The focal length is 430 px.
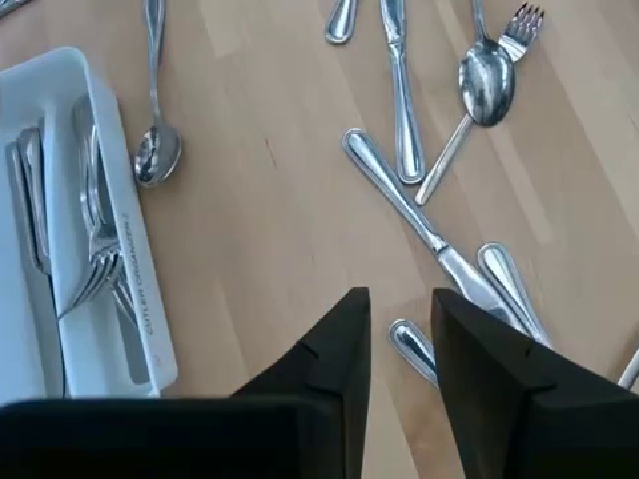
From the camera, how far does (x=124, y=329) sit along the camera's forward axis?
0.34 metres

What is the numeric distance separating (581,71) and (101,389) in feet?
1.32

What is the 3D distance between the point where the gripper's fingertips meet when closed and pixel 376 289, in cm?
19.8

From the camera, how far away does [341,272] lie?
12.26 inches

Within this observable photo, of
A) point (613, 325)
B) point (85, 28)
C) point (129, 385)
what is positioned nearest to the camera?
point (613, 325)

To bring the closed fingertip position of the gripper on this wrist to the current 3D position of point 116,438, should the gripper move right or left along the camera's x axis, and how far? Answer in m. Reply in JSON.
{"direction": "left", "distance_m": 0.037}

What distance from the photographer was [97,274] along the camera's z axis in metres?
0.33

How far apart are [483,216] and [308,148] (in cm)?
13.9

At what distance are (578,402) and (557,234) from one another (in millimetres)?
262

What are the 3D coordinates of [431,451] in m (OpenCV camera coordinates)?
(0.074, 0.139, 0.278)

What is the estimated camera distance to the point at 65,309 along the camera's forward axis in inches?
12.16

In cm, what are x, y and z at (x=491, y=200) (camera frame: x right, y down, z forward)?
(12.0, -2.8, 29.5)

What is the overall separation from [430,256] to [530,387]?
0.803 feet

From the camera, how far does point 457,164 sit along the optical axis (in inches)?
12.00

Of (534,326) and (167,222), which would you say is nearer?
(534,326)

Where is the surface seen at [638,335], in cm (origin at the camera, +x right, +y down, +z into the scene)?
(20.4, 6.2, 26.0)

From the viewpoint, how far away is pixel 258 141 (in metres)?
0.34

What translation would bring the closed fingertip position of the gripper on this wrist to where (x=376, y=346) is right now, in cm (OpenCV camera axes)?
(1.9, 5.5, 18.9)

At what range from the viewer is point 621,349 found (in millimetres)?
261

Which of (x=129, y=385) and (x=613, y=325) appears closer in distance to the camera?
(x=613, y=325)

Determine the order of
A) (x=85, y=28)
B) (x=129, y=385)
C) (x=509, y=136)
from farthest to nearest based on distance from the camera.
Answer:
(x=85, y=28) → (x=129, y=385) → (x=509, y=136)

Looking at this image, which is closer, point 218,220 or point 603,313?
point 603,313

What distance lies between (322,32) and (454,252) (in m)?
0.20

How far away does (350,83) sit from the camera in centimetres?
33.4

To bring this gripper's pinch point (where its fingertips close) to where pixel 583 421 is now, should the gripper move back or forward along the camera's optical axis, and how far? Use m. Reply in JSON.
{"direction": "back", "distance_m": 0.062}

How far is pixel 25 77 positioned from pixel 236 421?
0.41m

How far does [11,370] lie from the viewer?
0.32 m
